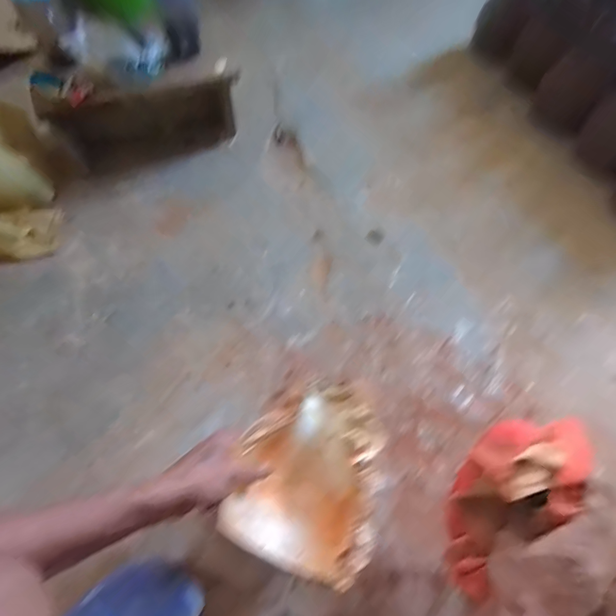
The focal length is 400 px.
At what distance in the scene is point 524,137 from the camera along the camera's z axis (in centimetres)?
87.6

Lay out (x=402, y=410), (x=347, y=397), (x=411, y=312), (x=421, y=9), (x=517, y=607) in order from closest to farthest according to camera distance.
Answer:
(x=517, y=607) < (x=347, y=397) < (x=402, y=410) < (x=411, y=312) < (x=421, y=9)

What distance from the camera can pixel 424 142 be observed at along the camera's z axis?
0.877 meters

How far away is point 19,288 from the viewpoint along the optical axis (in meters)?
0.737

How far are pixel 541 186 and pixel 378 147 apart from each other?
13.76 inches

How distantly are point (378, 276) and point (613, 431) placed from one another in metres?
0.431

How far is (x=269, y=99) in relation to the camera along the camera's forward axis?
950 millimetres

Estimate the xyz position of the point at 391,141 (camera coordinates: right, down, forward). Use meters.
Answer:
(0.182, -0.361, 0.874)

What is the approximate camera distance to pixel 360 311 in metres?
0.707

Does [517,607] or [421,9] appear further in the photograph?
[421,9]

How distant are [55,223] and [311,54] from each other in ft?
2.405

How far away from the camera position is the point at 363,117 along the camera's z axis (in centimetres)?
89.5

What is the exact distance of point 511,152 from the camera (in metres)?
0.870

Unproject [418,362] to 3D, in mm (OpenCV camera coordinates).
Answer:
(181, 90, 661)

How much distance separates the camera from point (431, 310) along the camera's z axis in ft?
2.310

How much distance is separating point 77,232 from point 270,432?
1.852 feet

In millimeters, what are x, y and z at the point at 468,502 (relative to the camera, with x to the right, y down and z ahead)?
(174, 210, 436)

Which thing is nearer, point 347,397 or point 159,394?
point 347,397

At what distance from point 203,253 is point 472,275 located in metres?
0.503

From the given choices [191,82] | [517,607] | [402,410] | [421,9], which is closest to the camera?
[517,607]

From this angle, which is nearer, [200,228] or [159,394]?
[159,394]

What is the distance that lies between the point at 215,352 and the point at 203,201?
0.338 meters

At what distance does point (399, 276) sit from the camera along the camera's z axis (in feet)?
2.415
